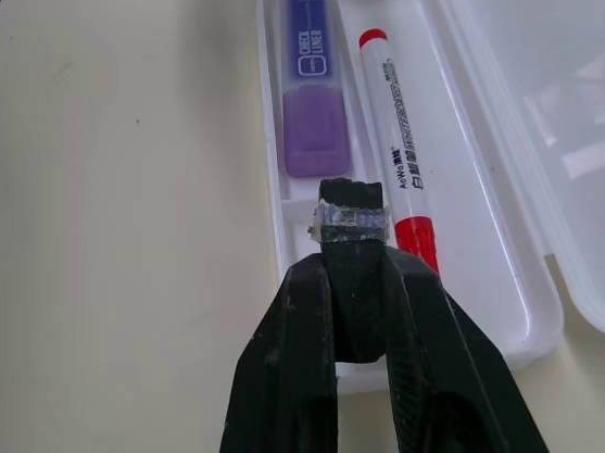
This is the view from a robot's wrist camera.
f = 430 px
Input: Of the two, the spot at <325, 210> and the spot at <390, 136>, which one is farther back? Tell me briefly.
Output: The spot at <390, 136>, I'd say.
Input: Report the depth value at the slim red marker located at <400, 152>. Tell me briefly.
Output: 16.7 cm or so.
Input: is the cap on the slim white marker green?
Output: no, the slim white marker's cap is red.
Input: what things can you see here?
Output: a highlighter, a marker and an open white case
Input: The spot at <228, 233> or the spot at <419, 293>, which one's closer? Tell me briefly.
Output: The spot at <419, 293>, I think.
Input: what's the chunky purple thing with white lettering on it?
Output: a highlighter
